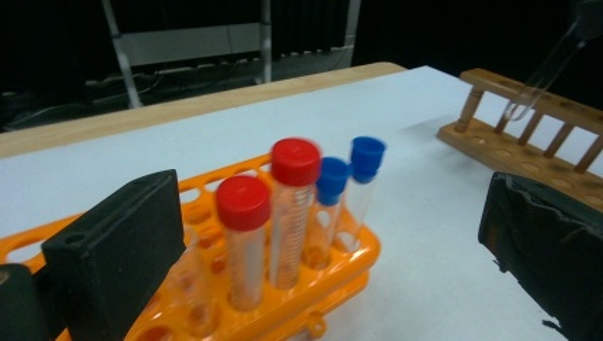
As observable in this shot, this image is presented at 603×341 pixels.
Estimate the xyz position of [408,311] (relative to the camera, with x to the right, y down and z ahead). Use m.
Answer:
(0.072, 0.095, 0.207)

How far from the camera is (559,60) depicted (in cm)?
23.2

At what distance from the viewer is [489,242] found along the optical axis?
0.271 feet

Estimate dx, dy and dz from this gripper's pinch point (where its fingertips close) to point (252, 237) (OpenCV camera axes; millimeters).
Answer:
(-28, 18, 4)

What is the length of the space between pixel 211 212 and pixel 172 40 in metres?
1.61

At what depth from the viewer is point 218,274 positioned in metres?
0.17

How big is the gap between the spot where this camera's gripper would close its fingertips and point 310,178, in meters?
0.01

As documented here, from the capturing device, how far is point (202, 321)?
0.466 feet

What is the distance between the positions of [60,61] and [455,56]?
1590 mm

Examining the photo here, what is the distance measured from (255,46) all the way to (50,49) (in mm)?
963

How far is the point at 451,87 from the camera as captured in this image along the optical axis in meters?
0.53

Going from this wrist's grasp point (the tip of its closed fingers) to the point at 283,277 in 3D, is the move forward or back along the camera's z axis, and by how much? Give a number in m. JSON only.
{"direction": "forward", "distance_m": 0.044}

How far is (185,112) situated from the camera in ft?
1.45

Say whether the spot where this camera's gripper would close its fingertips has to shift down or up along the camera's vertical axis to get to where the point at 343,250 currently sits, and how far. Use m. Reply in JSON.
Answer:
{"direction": "down", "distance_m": 0.040}

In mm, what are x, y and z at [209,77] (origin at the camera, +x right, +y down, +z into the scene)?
(-603, -616, 2023)

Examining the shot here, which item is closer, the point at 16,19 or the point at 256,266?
the point at 256,266

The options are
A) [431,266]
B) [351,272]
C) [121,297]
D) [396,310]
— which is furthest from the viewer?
[431,266]

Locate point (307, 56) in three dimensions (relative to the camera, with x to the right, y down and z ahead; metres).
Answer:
(0.050, -0.926, 2.479)

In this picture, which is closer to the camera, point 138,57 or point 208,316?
point 208,316

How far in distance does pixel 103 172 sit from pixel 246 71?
1.99 meters

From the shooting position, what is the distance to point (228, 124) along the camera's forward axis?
1.262 feet

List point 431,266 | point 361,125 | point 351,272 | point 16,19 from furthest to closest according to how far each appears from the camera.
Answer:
point 16,19 > point 361,125 > point 431,266 > point 351,272

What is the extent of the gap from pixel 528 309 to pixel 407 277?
8.3 cm

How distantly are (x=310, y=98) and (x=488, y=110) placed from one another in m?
0.27

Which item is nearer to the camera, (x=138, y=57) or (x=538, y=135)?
(x=538, y=135)

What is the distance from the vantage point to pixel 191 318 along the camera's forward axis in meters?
0.14

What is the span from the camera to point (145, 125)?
1.331 feet
